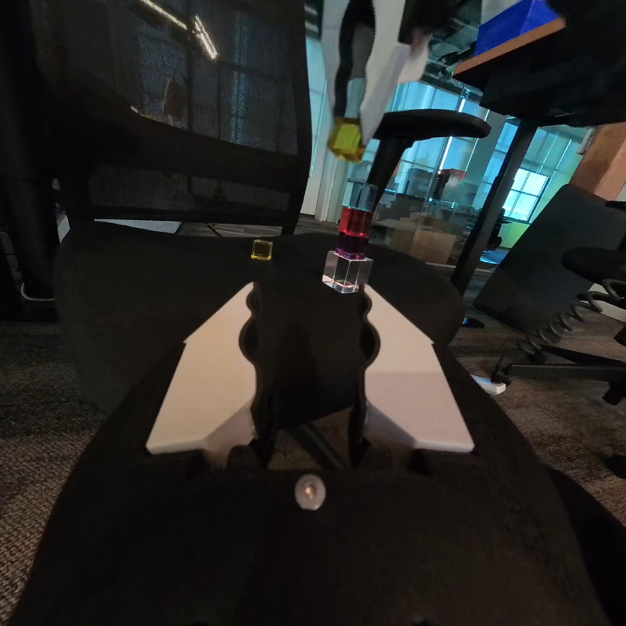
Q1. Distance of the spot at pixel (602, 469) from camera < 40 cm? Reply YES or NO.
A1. NO

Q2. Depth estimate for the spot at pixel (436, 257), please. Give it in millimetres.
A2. about 3180 mm

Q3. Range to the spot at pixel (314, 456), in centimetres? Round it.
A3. about 49 cm

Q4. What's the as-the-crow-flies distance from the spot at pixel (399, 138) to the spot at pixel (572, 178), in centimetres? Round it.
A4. about 173 cm

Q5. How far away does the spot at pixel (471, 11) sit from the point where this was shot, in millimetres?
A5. about 3028 mm

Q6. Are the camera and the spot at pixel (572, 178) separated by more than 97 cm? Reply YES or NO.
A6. YES

